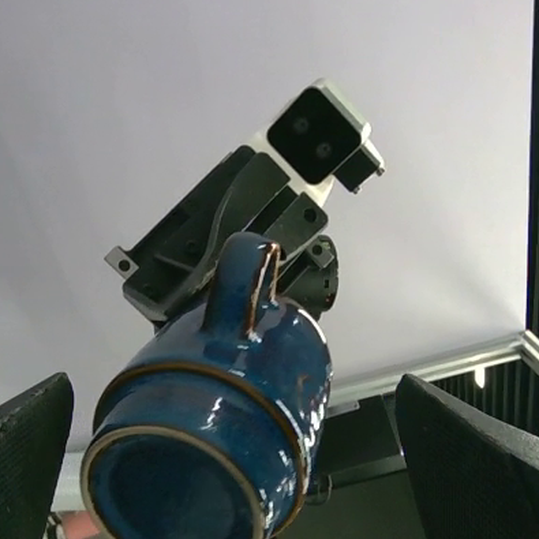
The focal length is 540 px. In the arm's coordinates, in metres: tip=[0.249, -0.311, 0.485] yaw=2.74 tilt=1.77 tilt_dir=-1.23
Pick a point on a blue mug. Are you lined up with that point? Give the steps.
Blue mug: at (198, 460)
Where the gripper would land, going straight down: (232, 378)
Gap right in the picture ≈ 0.011 m (measured in the arm's xy plane; from this camera angle, the point appears left of the landing spot)
Gap up in the picture ≈ -0.024 m
Picture right, in the arm's axes = (cos(yaw), sin(yaw)) = (cos(2.74), sin(2.74)) = (-0.920, 0.391)
Picture up, in the arm's axes = (-sin(yaw), cos(yaw)) = (-0.391, -0.920)
Move = gap right × picture right + gap up × picture up = 0.011 × (-0.920, 0.391) + (-0.024) × (-0.391, -0.920) = (-0.001, 0.026) m
Target = tip + move = (0.249, -0.311) + (-0.001, 0.026) = (0.248, -0.285) m
Distance to move = √((-0.001)² + 0.026²) = 0.026 m
Lined up (within 0.02 m)? 0.026 ≥ 0.02, so no
